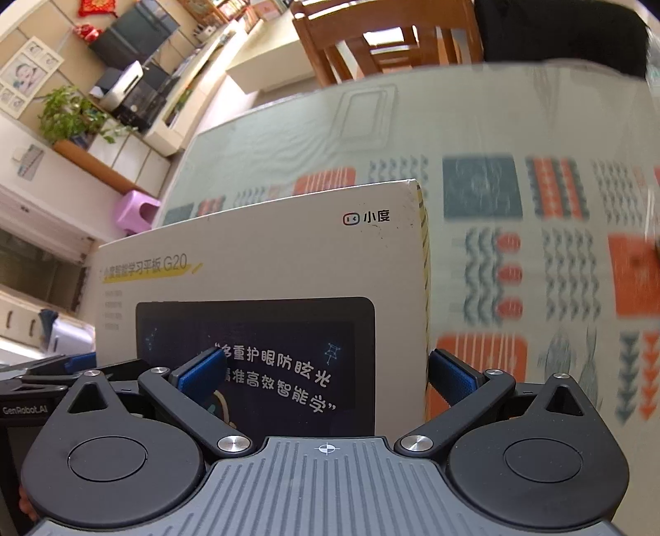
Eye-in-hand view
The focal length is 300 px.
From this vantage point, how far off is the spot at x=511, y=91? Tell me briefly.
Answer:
The camera is separated from the spot at x=511, y=91 by 36.2 centimetres.
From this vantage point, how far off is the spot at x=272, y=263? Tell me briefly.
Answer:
The camera is separated from the spot at x=272, y=263 by 12.5 centimetres.
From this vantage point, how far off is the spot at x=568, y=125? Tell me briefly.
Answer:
The camera is separated from the spot at x=568, y=125 by 30.5 centimetres.
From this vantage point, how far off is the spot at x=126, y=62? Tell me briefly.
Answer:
The camera is separated from the spot at x=126, y=62 by 191.5 centimetres.
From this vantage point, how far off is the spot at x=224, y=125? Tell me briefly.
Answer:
The camera is separated from the spot at x=224, y=125 by 65.5 centimetres.
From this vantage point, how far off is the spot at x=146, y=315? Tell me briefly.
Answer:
The camera is separated from the spot at x=146, y=315 by 15.8 centimetres.
